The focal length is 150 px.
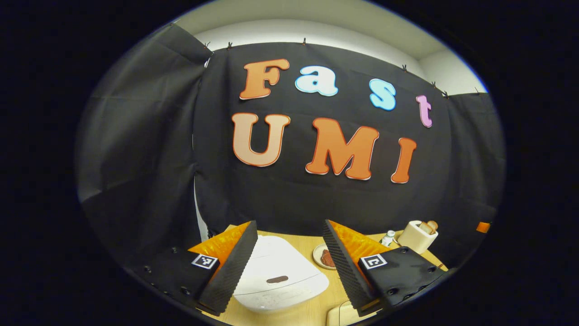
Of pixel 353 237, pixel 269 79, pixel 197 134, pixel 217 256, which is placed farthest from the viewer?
pixel 197 134

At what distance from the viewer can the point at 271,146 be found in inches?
28.11

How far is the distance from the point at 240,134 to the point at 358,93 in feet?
2.264

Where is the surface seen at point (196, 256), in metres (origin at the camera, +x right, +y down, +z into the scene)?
(-0.062, 0.070, 0.062)

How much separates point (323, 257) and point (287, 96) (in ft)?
2.913

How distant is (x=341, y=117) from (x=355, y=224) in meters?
0.691

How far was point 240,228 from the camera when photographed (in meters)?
0.126

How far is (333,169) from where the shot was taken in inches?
27.50

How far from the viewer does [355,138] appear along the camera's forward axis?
0.665m

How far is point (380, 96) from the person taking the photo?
0.623m

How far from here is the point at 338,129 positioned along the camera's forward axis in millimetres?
666

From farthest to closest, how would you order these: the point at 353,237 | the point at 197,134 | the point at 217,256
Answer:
the point at 197,134 → the point at 353,237 → the point at 217,256

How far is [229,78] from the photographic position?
0.675 meters

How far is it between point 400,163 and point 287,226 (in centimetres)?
78.2

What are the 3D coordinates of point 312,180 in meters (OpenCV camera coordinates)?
(0.113, 0.093, 0.719)

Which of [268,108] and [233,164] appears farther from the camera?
[233,164]

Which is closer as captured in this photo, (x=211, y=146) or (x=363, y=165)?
(x=363, y=165)

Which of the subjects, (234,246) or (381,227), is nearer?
(234,246)

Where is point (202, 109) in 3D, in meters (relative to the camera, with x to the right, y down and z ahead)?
(-0.534, -0.380, 0.708)

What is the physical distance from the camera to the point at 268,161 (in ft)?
2.393

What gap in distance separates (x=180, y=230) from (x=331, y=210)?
0.914 metres

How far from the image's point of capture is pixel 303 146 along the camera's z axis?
0.698 m

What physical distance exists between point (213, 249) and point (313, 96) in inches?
30.10
